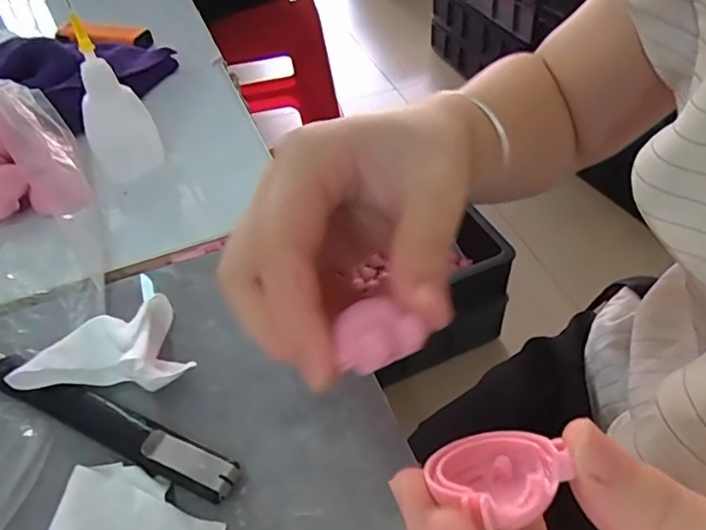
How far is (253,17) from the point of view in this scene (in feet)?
3.78

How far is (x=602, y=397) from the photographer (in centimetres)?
36.4

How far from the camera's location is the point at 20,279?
27.7 centimetres

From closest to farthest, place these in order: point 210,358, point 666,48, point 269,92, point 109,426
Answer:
point 109,426 < point 210,358 < point 666,48 < point 269,92

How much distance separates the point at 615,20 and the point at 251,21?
97.5 cm

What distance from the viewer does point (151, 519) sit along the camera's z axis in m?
0.19

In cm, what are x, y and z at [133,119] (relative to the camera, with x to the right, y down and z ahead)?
(-12.2, -8.1, 31.6)

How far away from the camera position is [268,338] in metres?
0.17

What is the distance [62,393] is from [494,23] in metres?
1.76

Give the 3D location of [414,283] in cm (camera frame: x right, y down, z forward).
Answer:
(1.8, 0.6, 16.5)

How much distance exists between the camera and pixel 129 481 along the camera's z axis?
7.77 inches

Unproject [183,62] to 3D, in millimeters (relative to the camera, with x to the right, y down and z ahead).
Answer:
(-228, -272, 766)

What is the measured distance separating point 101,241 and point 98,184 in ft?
0.12

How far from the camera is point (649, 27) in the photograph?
0.889ft

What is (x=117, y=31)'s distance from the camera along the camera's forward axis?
1.452 ft

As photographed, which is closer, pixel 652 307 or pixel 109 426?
pixel 109 426

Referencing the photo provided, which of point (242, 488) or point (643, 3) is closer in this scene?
point (242, 488)

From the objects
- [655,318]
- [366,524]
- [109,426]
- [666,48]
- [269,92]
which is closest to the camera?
[366,524]

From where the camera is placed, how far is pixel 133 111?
315 mm

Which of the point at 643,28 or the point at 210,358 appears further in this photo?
the point at 643,28

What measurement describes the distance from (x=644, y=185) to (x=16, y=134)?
31.7cm

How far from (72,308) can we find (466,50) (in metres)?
1.85

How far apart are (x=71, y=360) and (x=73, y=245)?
0.09 meters
